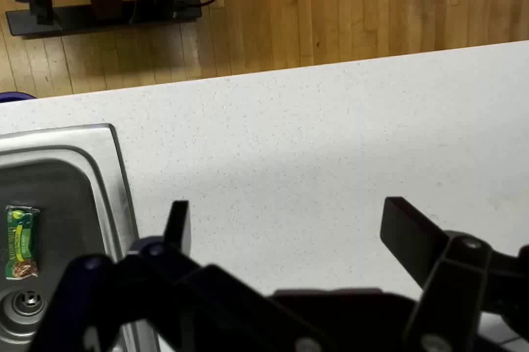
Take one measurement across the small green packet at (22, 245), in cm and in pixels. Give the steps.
Actual size ≈ 12.9 cm
Opposite edges: (22, 279), (23, 206)
Apparent size = √((23 - 22)² + (279 - 206)²) = 73 px
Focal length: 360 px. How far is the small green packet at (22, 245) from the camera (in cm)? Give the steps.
Distance from the camera = focal length · actual size / apparent size = 360 · 12.9 / 73 = 63.6 cm
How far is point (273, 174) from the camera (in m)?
0.560
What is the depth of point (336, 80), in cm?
55.3
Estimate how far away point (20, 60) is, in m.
1.192
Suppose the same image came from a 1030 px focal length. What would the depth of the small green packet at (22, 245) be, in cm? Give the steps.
Distance from the camera = focal length · actual size / apparent size = 1030 · 12.9 / 73 = 182.0 cm
